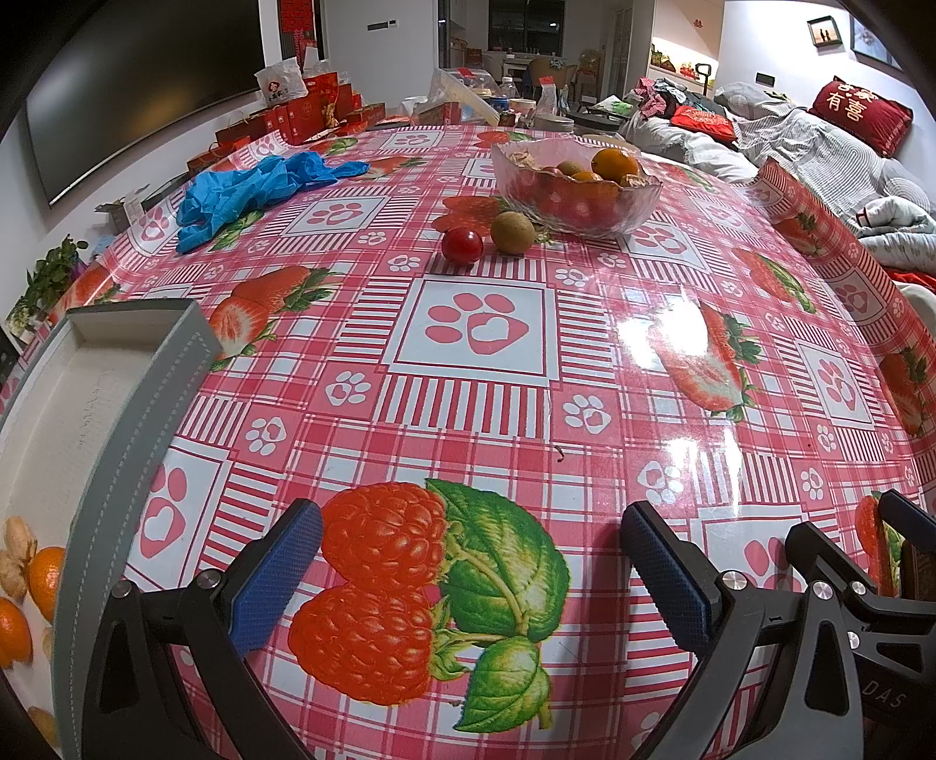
For my lab report, what is the width of the small red tomato seen at 463,247?
1. 50 mm
2. 5 mm
3. 23 mm
4. 11 mm
Answer: 3
